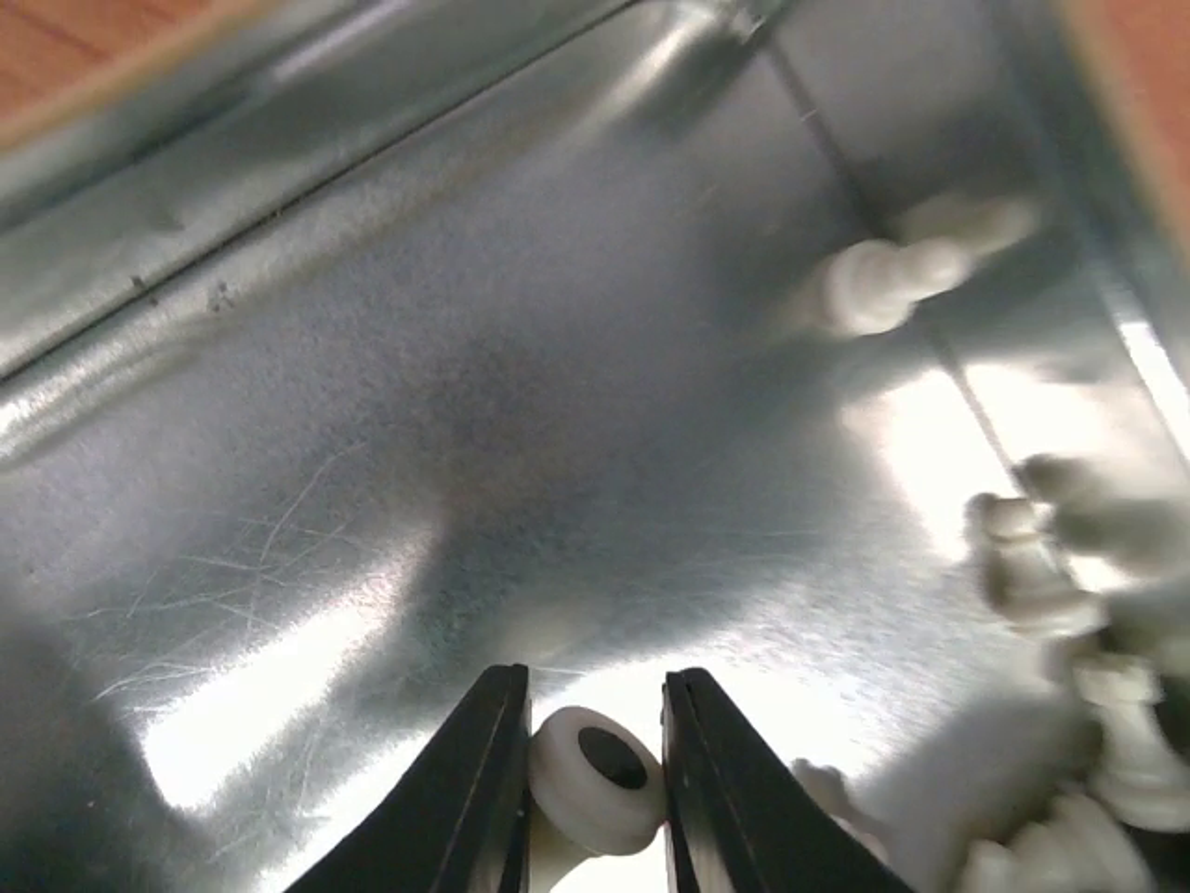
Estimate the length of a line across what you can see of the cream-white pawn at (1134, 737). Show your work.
Real span: about 3.0 cm
Opposite edges: (1122, 656), (1148, 829)
Apparent span = sqrt((1148 - 1122)^2 + (829 - 656)^2) = 175 px
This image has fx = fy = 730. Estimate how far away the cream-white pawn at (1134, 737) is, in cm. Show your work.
Distance = focal length * real span / apparent span = 730 * 3.0 / 175 = 12.5 cm
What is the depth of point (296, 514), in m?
0.120
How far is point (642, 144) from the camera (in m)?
0.123
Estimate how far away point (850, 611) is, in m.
0.135
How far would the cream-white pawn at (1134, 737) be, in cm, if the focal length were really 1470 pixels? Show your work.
Distance = focal length * real span / apparent span = 1470 * 3.0 / 175 = 25.2 cm
